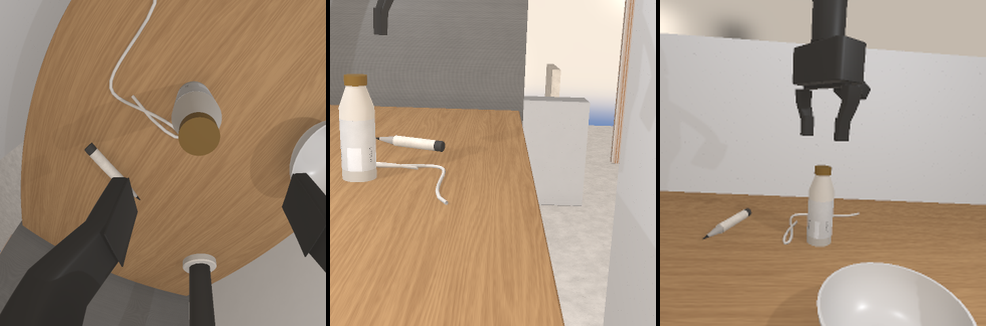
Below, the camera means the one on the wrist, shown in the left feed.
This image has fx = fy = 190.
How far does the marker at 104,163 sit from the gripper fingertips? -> 25 centimeters
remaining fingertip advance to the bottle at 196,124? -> 5 centimeters
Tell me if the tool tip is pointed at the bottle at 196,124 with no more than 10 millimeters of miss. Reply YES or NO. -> NO
